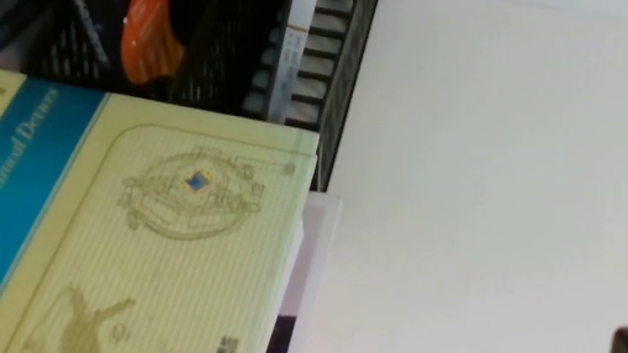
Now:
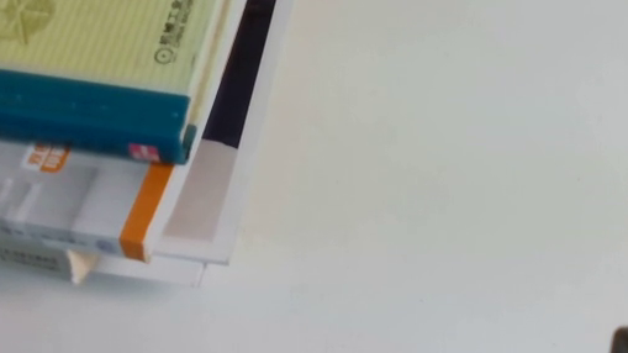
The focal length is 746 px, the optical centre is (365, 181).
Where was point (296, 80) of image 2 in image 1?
out of view
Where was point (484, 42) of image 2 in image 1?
[478, 349]
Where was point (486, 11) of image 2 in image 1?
[481, 317]
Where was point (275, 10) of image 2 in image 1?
[293, 334]
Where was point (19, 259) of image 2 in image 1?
out of view
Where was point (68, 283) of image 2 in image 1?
out of view
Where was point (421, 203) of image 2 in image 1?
out of view
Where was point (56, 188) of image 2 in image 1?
out of view
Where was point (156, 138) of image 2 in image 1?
out of view
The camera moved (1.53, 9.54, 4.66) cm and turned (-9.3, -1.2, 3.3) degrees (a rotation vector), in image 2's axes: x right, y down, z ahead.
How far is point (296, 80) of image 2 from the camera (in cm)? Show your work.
In image 1: out of view, so can't triangulate
Estimated depth ~ 38.3 cm
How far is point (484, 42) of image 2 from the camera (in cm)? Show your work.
In image 1: (478, 349)
Lens distortion: small
Corrected for the turn = (478, 349) rotated by (9.3, 1.2, -3.3) degrees = (497, 219)
Shift in y = 219 - 42 = 177 px
Pixels from centre = 219 - 181 = 38 px
Depth = (focal length * move down - pixels from centre * move ahead) / shift = (746 * 9.54 - 38 * 4.66) / 177 = (7116.84 - 177.08) / 177 = 6939.76 / 177 = 39.2 cm
